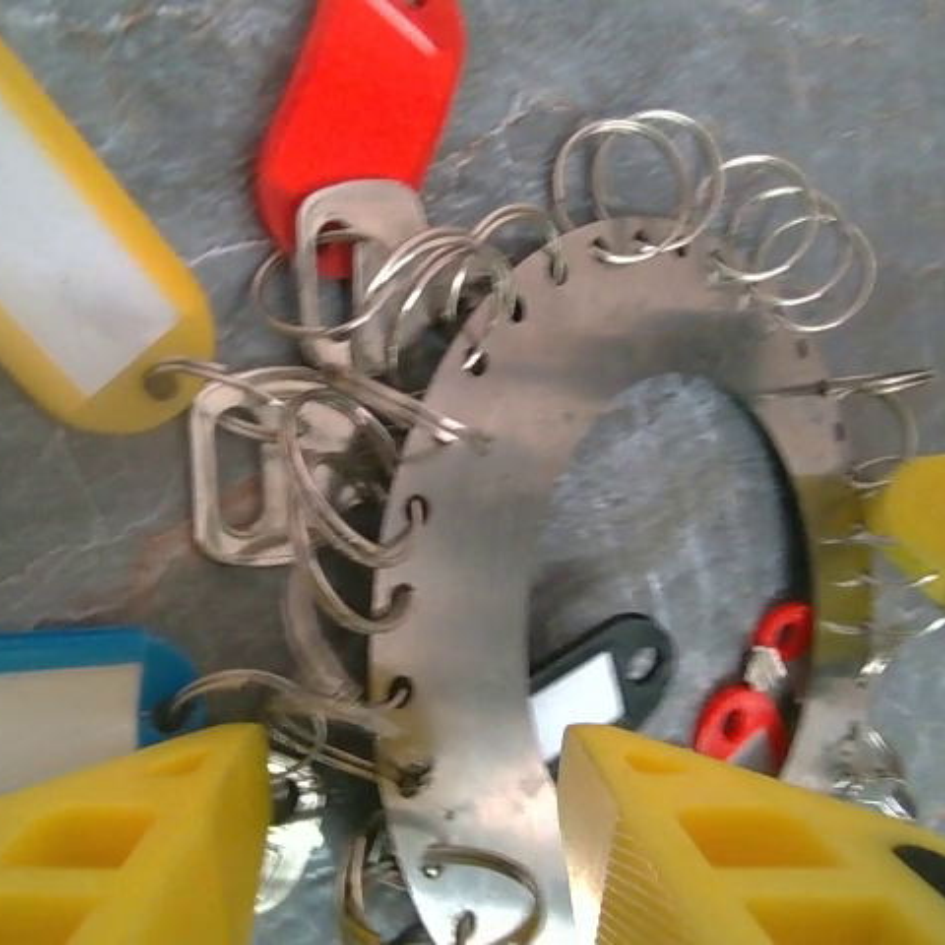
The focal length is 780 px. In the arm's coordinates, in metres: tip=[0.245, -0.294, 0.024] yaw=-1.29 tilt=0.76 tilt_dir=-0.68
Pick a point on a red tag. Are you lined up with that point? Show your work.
Red tag: at (365, 107)
Where the gripper would land if it went straight down: (391, 750)
Gap right in the picture ≈ 0.000 m
Gap up in the picture ≈ 0.081 m
Picture right, in the arm's axes = (cos(yaw), sin(yaw)) = (cos(-1.29), sin(-1.29)) = (0.277, -0.961)
Picture up, in the arm's axes = (-sin(yaw), cos(yaw)) = (0.961, 0.277)
Move = gap right · picture right + gap up · picture up = 0.000 · (0.277, -0.961) + 0.081 · (0.961, 0.277) = (0.078, 0.022) m
Goal = tip + move = (0.245, -0.294) + (0.078, 0.022) = (0.323, -0.272) m
Length of the move = √(0.078² + 0.022²) = 0.081 m
Lined up (within 0.02 m)? 0.081 ≥ 0.02, so no
